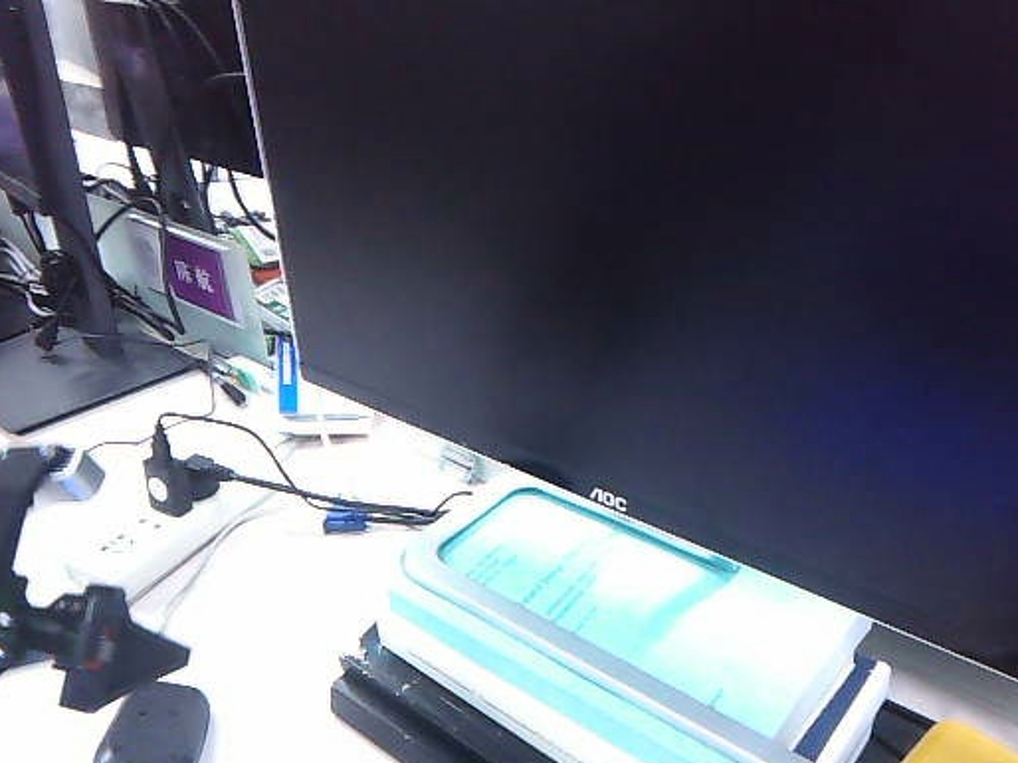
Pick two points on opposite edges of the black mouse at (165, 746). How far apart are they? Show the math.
Real span ≈ 6.3 cm
Edge pixels: (113, 721), (196, 762)
Span in the image = √((196 - 113)² + (762 - 721)²) = 93 px
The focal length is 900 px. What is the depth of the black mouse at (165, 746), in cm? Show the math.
Distance = focal length × real span / span in the image = 900 × 6.3 / 93 = 61.0 cm
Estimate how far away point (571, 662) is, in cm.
52.1
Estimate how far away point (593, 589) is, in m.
0.575
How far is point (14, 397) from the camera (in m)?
1.018
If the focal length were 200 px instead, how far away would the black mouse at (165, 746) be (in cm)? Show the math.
Distance = focal length × real span / span in the image = 200 × 6.3 / 93 = 13.5 cm
